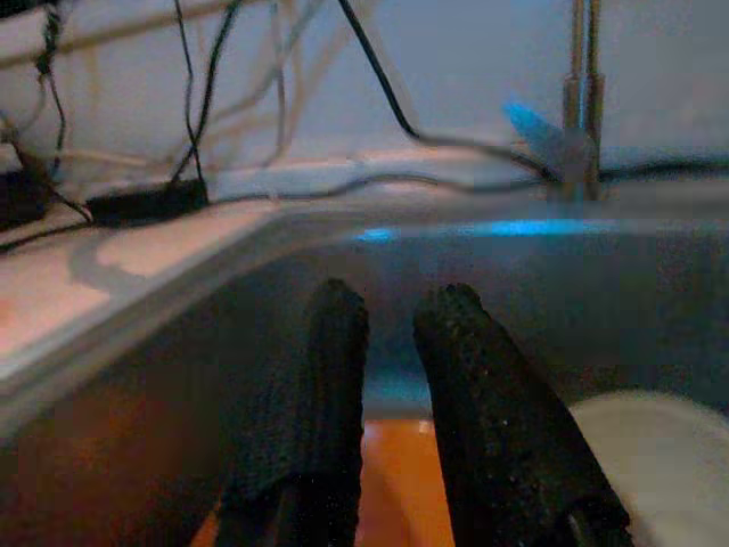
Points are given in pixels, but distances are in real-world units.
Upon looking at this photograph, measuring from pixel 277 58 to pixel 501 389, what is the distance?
42.5cm

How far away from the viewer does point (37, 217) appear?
597mm

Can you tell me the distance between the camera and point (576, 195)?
13.08 inches

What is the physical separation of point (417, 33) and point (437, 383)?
35.8cm

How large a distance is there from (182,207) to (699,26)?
18.96 inches

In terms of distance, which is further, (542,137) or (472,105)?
(472,105)

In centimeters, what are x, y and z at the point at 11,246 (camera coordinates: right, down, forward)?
(-36.2, -2.7, 46.8)

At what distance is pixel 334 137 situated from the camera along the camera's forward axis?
1.445ft

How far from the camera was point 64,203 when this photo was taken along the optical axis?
0.583 m

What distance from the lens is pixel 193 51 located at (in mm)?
447

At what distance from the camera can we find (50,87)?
21.55 inches

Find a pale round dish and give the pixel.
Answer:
(654, 455)

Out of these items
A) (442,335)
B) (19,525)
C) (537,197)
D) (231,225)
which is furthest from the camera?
(231,225)

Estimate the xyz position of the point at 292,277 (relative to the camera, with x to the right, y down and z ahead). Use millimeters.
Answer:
(-56, 4, 361)

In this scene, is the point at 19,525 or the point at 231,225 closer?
the point at 19,525

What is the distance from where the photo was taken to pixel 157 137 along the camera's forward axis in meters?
0.516

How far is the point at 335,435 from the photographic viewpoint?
6.1 centimetres
